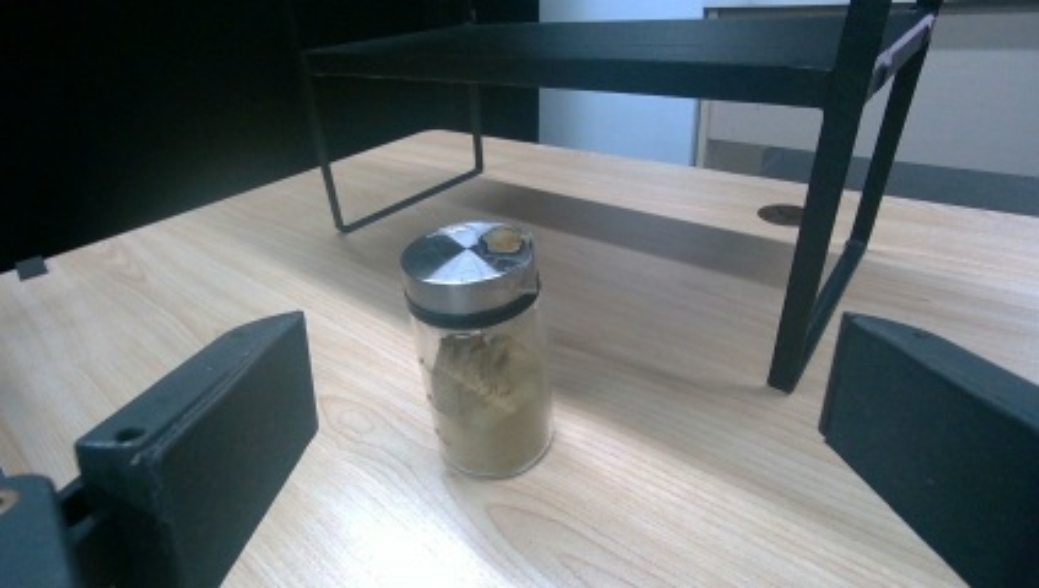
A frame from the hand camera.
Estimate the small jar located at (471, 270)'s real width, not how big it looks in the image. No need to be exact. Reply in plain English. About 6 cm, judging by the image.
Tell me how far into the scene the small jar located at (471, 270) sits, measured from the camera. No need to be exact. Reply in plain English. The small jar located at (471, 270) sits about 27 cm away.
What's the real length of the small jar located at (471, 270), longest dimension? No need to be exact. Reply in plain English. 15 cm.
